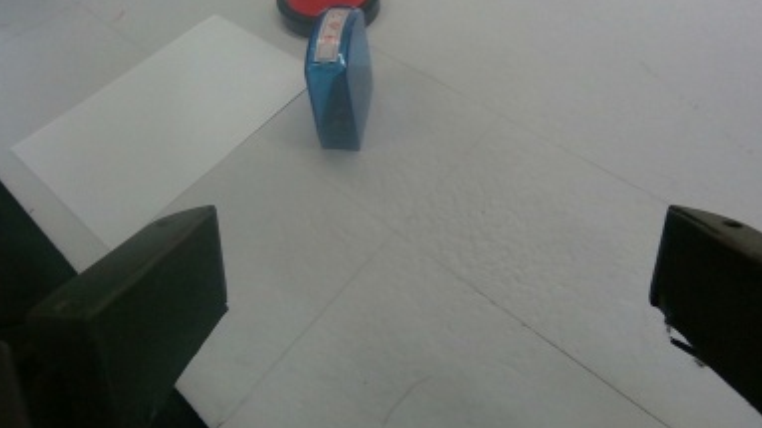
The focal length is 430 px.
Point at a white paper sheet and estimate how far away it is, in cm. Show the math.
Pixel: (120, 154)
Endpoints: (63, 200), (255, 36)
Apparent size = sqrt((255 - 63)**2 + (200 - 36)**2) = 253 px
Real size ~ 14.7 cm
Distance = focal length * real size / apparent size = 430 * 14.7 / 253 = 25.0 cm
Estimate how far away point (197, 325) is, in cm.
7.9
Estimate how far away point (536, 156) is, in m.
0.223
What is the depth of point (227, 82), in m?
0.264
